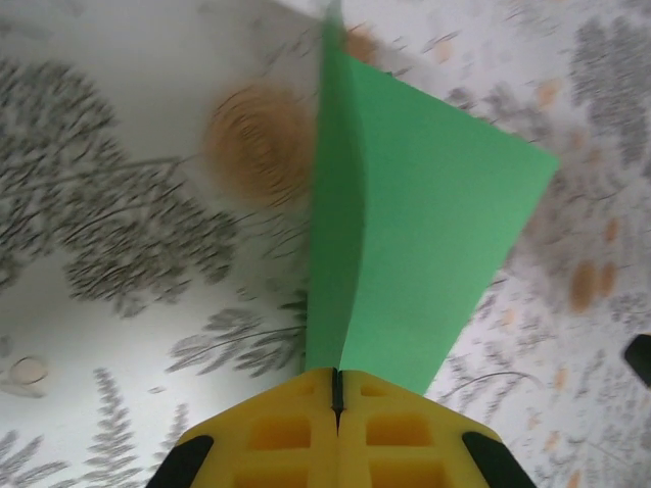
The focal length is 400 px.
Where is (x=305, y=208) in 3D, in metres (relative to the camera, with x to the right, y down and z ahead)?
(-0.007, -0.013, 0.145)

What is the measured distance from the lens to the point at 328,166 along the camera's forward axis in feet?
0.472

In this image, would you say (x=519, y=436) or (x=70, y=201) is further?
(x=519, y=436)

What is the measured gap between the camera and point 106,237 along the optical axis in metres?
0.110

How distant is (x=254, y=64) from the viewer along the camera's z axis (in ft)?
0.421

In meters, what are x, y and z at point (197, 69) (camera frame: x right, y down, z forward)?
(-0.038, -0.052, 0.118)

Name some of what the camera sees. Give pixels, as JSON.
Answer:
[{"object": "green paper", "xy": [418, 244]}]

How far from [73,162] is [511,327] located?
23.0cm

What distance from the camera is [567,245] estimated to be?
0.858 feet

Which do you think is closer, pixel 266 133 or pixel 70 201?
pixel 70 201

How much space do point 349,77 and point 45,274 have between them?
0.373 feet

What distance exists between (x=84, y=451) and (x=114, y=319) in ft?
0.127

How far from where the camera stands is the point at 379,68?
156mm

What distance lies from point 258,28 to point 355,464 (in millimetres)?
126

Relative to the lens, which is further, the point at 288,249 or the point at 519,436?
the point at 519,436

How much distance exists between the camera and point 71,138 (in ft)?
0.337

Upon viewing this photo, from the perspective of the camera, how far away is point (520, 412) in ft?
0.823

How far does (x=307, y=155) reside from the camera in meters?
0.143
